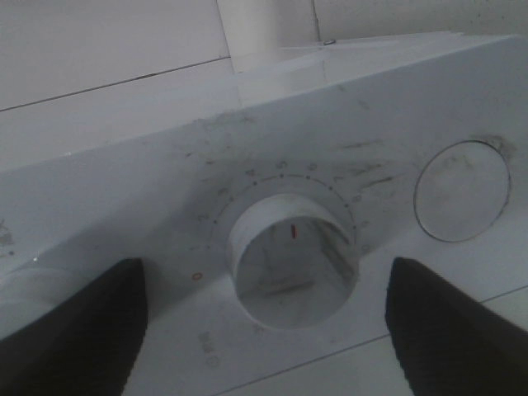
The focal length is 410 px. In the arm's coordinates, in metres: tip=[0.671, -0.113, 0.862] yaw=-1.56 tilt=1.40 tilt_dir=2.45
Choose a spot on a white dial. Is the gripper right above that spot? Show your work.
White dial: pixel (293, 259)
Spot straight below the gripper: (265, 288)
Gap right in the image ≈ -0.005 m (as if seen from straight overhead; perspective puts the point's pixel right of the landing spot)
Gap up in the image ≈ 0.008 m
Image right, in the arm's axes = (cos(yaw), sin(yaw)) = (cos(-1.56), sin(-1.56)) = (0.011, -1.000)
Image up, in the arm's axes = (-sin(yaw), cos(yaw)) = (1.000, 0.011)
Move = gap right × image right + gap up × image up = -0.005 × (0.011, -1.000) + 0.008 × (1.000, 0.011) = (0.008, 0.005) m
New position = tip + move = (0.671, -0.113) + (0.008, 0.005) = (0.679, -0.108) m
Length of the move = √(0.008² + 0.005²) = 0.009 m
Lined up (within 0.02 m)? 0.009 < 0.02, so yes
